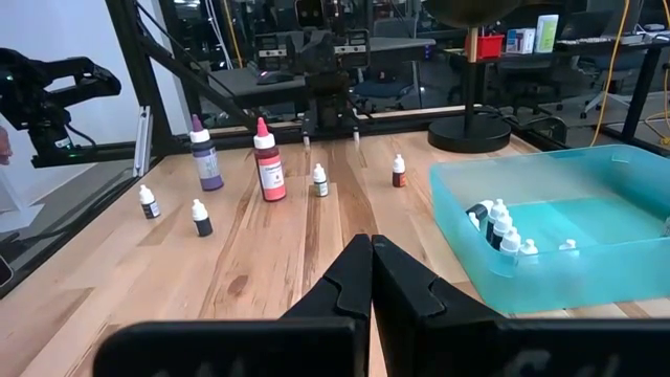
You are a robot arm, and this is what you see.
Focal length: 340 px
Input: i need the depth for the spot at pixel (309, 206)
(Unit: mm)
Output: Around 481 millimetres.
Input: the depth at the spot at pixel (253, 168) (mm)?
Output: The depth is 638 millimetres.
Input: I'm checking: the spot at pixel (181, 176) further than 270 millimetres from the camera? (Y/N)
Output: Y
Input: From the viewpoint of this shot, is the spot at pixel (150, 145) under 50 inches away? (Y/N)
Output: Y
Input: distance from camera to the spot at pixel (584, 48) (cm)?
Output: 205.1 centimetres from the camera.
